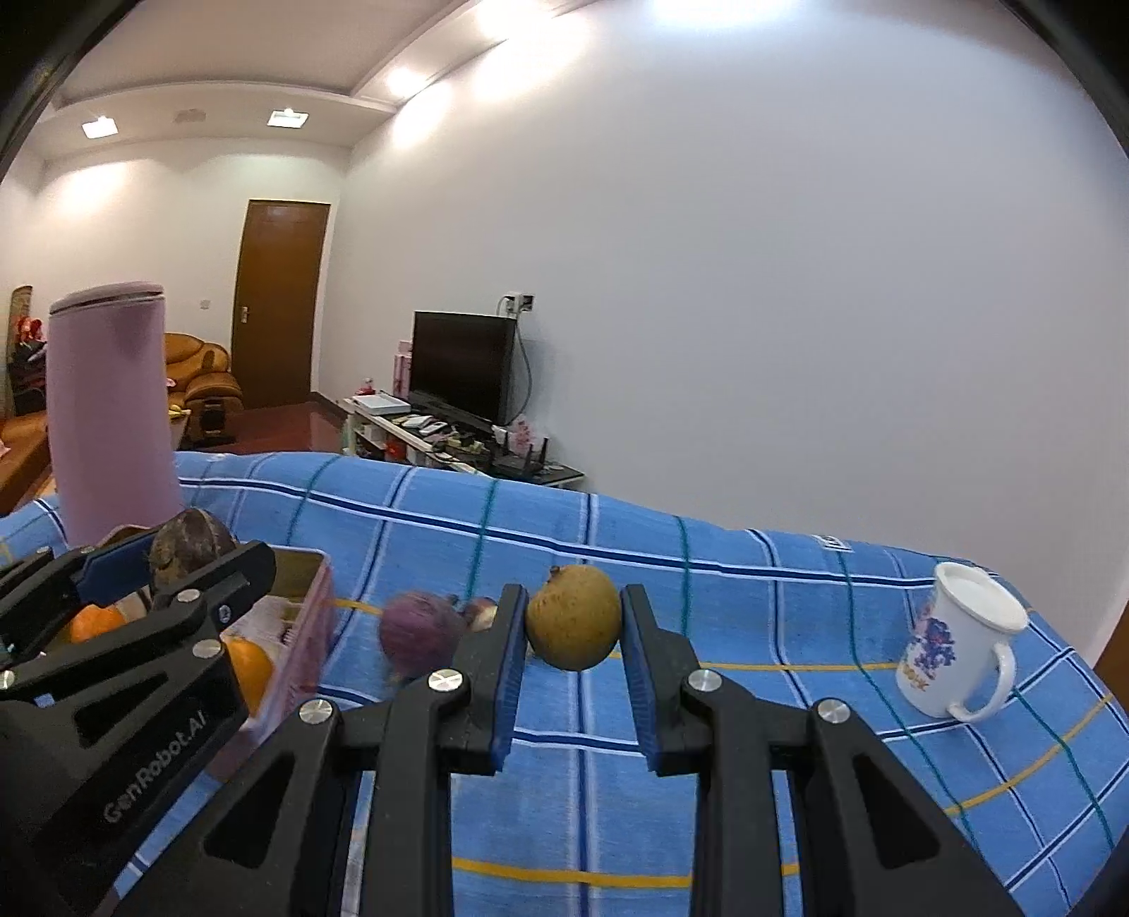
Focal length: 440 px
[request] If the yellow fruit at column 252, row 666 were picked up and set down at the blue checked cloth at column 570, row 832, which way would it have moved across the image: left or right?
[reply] right
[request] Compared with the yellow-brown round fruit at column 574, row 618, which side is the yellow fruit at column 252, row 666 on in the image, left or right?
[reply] left
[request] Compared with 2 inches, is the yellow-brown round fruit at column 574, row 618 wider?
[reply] no
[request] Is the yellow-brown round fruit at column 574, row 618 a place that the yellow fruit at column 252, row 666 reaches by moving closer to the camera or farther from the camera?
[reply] closer
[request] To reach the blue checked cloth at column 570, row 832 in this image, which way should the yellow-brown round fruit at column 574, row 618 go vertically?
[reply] down
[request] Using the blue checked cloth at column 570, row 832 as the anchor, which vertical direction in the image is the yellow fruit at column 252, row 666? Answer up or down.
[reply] up
